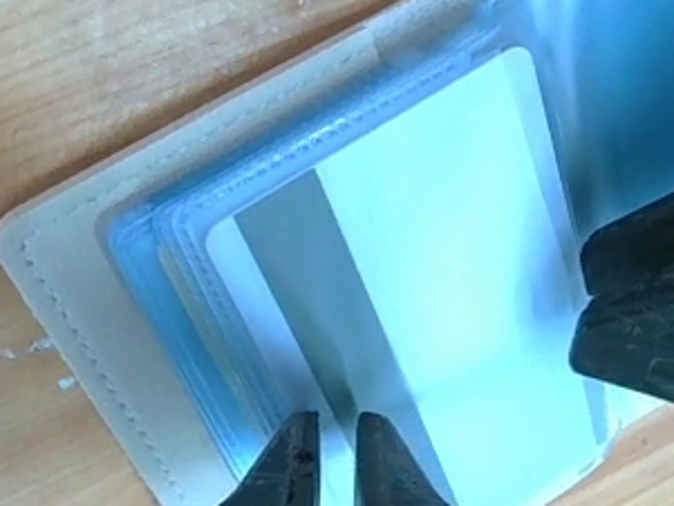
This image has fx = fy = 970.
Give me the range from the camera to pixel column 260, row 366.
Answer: Approximately 6 inches
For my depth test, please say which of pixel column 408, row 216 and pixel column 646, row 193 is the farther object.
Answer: Pixel column 646, row 193
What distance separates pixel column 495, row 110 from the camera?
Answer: Approximately 6 inches
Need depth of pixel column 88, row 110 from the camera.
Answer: Approximately 5 inches
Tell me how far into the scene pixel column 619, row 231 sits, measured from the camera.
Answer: Approximately 6 inches
